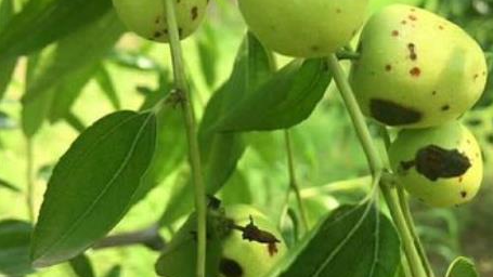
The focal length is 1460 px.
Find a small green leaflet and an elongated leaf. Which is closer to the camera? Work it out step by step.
Small green leaflet: pixel (93, 185), depth ≈ 33.3 cm
Elongated leaf: pixel (215, 140), depth ≈ 41.2 cm
Depths: 33.3 < 41.2
Closer to the camera: small green leaflet
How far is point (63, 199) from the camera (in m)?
0.333
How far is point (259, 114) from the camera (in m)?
0.361
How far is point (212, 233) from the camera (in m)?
0.346
